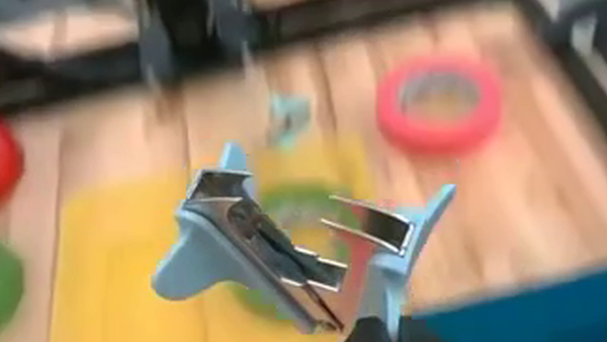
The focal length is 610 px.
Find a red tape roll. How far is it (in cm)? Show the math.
Location: (435, 136)
Edge pixels: (376, 105), (500, 105)
Size in the image = 500 − 376 = 124 px
True size ≈ 11.7 cm
Distance = focal length × true size / size in the image = 610 × 11.7 / 124 = 57.6 cm
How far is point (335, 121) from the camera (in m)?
0.620
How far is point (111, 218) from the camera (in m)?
0.538
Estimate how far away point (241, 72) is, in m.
0.680
